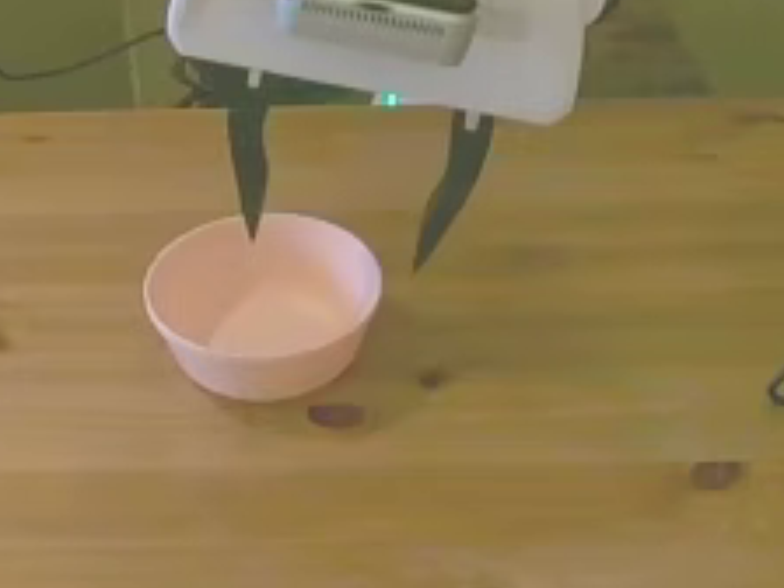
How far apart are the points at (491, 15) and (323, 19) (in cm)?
7.8
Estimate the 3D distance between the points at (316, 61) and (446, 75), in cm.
6.2
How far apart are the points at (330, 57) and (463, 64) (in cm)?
6.3
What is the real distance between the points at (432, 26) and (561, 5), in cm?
6.0
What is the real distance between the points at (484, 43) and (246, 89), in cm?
11.9
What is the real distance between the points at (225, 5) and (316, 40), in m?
0.05
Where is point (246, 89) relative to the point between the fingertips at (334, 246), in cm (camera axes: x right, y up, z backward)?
-4.5, 7.9, 4.4
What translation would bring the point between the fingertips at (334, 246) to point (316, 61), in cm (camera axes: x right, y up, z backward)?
-1.1, 9.0, 6.5
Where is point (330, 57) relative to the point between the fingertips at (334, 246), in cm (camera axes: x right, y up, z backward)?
-0.5, 9.2, 6.6
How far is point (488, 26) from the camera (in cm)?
64.4
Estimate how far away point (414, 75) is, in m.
0.66
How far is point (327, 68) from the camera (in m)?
0.66
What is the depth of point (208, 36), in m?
0.67
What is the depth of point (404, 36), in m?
0.65
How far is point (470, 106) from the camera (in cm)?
66.2
